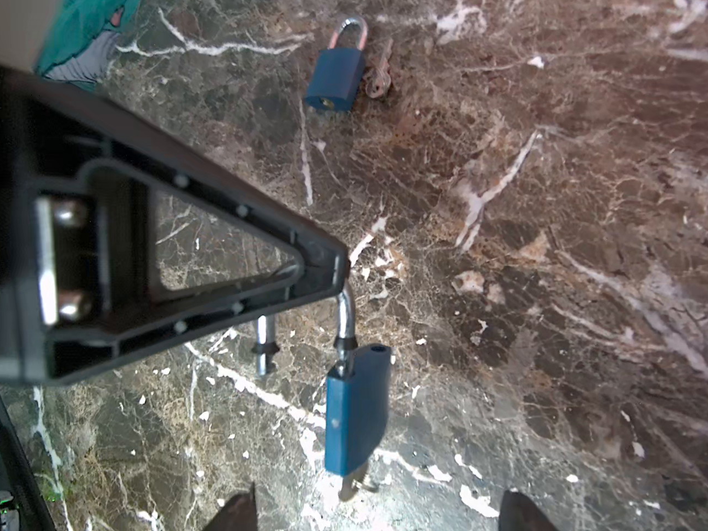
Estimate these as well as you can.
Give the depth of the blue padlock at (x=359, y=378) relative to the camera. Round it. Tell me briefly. The distance from the camera to the blue padlock at (x=359, y=378) is 13 cm.
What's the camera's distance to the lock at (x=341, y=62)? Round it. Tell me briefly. Relative to the camera, the lock at (x=341, y=62) sits at a depth of 25 cm.
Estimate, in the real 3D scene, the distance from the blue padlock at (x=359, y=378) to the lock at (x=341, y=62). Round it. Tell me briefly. The Euclidean distance from the blue padlock at (x=359, y=378) to the lock at (x=341, y=62) measures 22 cm.
